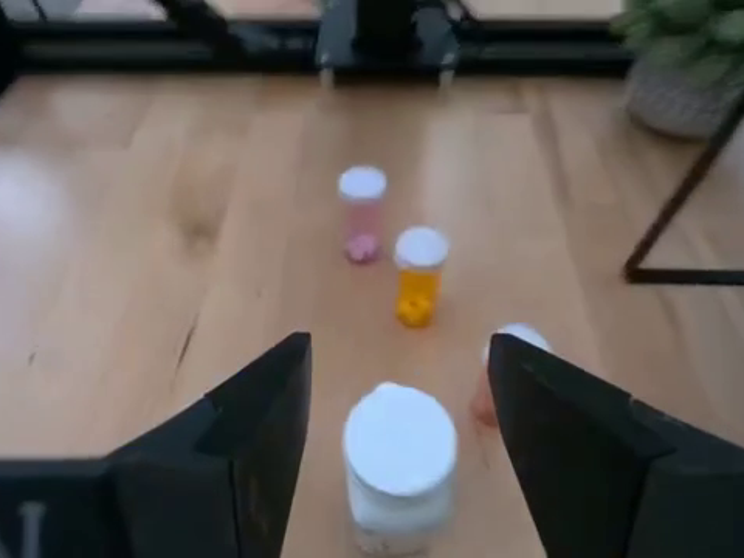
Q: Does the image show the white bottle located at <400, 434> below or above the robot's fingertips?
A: below
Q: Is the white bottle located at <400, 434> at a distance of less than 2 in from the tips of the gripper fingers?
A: no
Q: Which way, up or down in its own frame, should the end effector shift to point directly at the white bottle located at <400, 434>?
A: down
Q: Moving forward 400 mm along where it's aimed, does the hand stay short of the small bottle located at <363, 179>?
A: no
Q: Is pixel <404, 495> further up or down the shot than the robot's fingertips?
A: down
